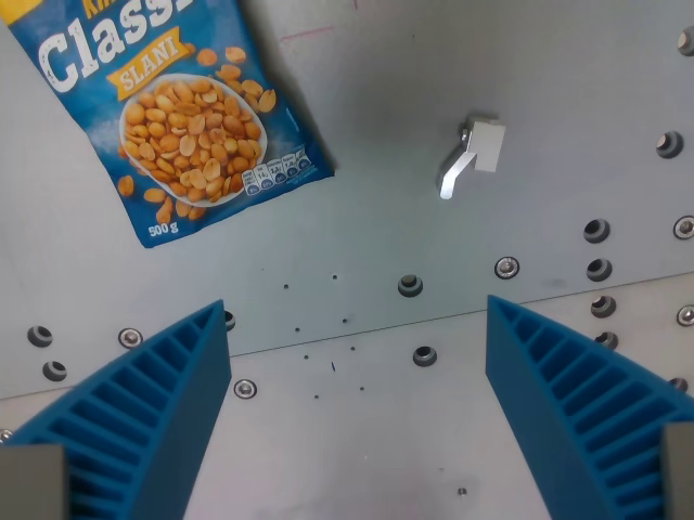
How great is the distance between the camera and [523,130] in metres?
0.429

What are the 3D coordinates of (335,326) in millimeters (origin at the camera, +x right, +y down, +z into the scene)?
(-11, 44, 484)

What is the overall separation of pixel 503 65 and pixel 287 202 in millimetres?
164

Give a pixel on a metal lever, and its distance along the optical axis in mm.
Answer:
(472, 153), 416 mm

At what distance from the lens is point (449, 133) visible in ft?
1.406

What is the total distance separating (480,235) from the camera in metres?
0.458

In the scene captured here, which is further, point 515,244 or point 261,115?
point 515,244

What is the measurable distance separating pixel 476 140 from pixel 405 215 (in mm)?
71

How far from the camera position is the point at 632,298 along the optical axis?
48.5cm

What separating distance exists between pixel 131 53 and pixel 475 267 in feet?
0.861

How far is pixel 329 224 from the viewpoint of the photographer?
452 mm

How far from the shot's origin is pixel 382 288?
18.61 inches

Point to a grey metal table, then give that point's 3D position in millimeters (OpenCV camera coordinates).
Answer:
(434,66), at (52, -125, 411)

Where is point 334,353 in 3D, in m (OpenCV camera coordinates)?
(-0.012, 0.066, 0.493)

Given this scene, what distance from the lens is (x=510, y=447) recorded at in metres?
0.531

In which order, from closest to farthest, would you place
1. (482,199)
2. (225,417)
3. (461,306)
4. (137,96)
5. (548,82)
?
1. (137,96)
2. (548,82)
3. (482,199)
4. (461,306)
5. (225,417)

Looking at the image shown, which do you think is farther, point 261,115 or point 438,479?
point 438,479

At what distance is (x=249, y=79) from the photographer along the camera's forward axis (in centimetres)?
37.8

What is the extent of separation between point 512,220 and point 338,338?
15.2 cm
